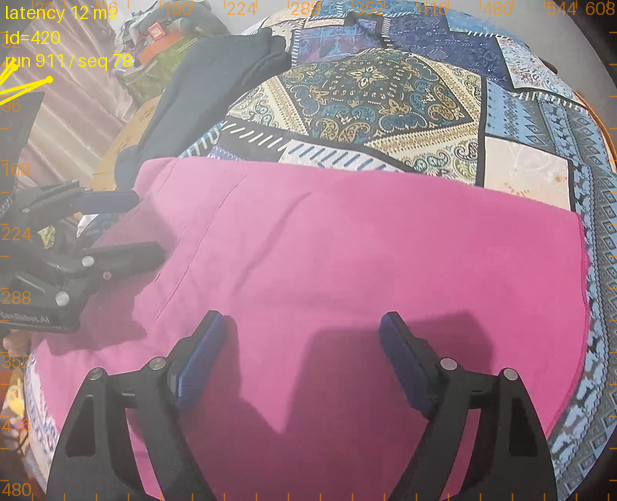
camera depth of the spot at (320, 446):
3.1 in
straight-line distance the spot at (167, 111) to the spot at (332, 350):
16.1 in
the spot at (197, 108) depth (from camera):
8.6 in
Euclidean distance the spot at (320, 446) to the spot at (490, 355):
3.5 in
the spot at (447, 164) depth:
5.9 in
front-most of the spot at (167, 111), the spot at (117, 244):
The spot at (117, 244)
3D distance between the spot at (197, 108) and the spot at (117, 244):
7.4 in
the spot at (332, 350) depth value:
4.0 in
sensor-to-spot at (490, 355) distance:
3.2 in
